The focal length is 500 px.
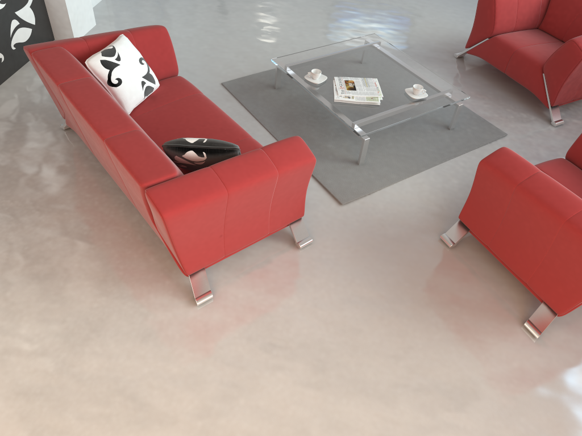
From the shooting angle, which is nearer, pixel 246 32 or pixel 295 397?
pixel 295 397

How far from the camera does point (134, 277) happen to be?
111 inches

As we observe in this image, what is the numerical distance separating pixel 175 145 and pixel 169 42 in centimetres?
131

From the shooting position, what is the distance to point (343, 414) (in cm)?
236

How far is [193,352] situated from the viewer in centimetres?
252

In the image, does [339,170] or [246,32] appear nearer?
[339,170]

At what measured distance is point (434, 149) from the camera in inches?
152

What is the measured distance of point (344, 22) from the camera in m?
5.31

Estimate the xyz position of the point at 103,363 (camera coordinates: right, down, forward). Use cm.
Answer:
(-91, 71, 244)

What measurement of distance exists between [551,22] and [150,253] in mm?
4120

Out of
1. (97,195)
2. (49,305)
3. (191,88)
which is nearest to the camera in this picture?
(49,305)

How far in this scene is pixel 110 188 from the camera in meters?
3.30

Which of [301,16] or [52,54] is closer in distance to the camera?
[52,54]

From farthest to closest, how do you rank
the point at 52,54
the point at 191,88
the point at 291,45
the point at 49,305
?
the point at 291,45, the point at 191,88, the point at 52,54, the point at 49,305

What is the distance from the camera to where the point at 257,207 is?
106 inches

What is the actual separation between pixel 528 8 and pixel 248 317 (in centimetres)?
387

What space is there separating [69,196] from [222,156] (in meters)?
1.25

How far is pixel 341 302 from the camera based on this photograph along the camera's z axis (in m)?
2.80

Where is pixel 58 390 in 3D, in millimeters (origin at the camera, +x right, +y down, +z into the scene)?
(-1078, 799, 2335)

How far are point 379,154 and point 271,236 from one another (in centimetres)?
118

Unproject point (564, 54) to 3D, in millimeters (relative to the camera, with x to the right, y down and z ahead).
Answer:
(2135, -1277, 3940)

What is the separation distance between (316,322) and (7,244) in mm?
1831

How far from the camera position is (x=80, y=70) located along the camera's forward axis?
2.91m
